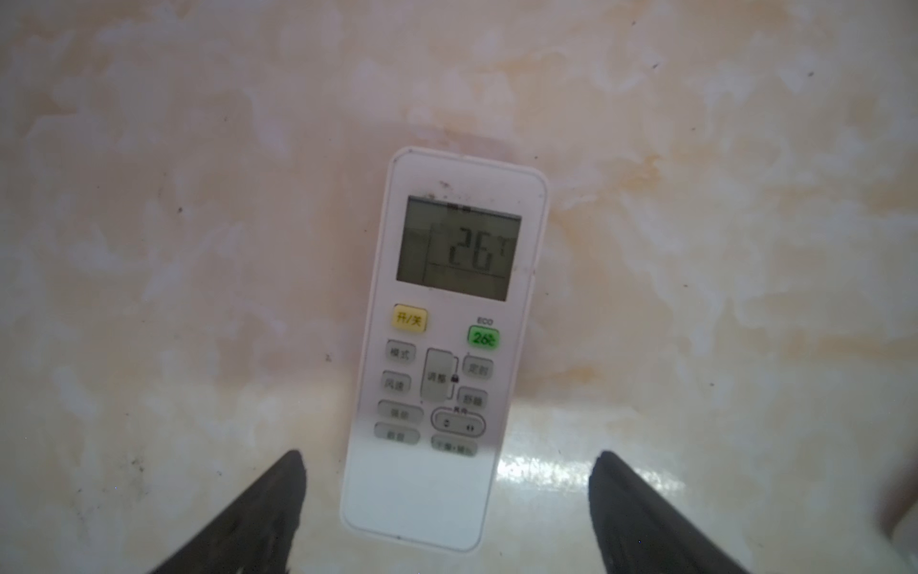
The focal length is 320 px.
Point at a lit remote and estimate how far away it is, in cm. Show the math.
Position in the image: (447, 348)
Opposite edges: (405, 541), (473, 157)
Apparent size = sqrt((473 - 405)^2 + (541 - 157)^2) = 390 px
True size: about 13.4 cm
Distance = focal length * true size / apparent size = 320 * 13.4 / 390 = 11.0 cm
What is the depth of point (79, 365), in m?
0.136
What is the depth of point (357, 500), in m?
0.120
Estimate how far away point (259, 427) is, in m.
0.134
